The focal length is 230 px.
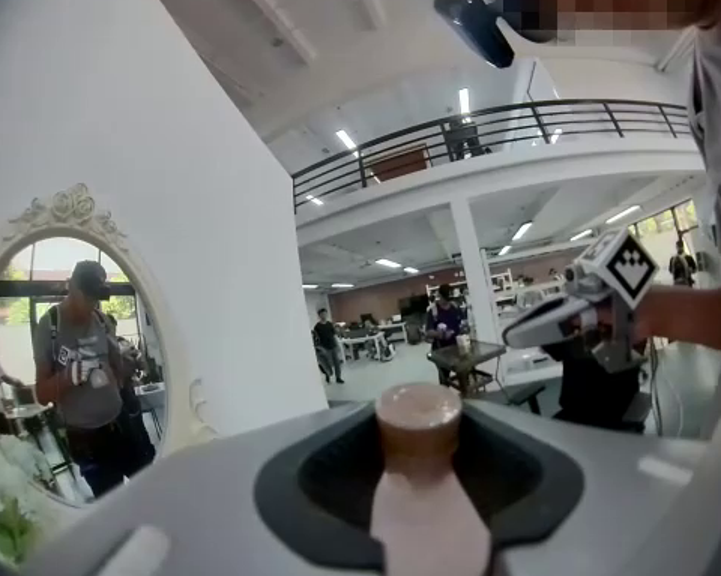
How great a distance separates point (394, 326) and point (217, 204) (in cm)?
579.5

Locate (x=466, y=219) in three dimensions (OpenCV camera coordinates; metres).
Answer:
(1.265, -0.850, 2.489)

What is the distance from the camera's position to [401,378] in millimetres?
4126

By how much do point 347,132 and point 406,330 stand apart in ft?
19.044

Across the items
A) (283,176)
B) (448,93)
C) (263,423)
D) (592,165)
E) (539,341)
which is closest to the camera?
(539,341)

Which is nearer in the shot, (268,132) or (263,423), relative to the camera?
(263,423)

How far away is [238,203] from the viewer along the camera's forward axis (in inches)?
34.45

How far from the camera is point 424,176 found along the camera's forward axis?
2655 mm

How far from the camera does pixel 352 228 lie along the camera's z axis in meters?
3.150

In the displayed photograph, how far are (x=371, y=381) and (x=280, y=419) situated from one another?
385.5cm

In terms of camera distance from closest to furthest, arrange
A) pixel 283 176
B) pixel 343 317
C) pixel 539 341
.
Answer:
pixel 539 341 < pixel 283 176 < pixel 343 317

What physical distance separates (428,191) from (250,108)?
4610mm

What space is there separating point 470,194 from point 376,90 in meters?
2.858

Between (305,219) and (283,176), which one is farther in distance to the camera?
(305,219)

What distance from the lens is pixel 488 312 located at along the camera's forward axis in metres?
2.328

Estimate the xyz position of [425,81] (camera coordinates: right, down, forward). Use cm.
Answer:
(125.7, -480.2, 400.2)

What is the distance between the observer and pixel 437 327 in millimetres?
2676

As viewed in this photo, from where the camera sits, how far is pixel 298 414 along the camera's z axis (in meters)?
0.929

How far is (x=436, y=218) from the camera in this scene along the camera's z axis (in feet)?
11.690

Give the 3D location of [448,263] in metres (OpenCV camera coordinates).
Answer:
(2.360, -0.685, 5.787)

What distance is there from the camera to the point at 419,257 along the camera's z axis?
5.534 meters

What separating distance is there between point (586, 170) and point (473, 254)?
2.002m
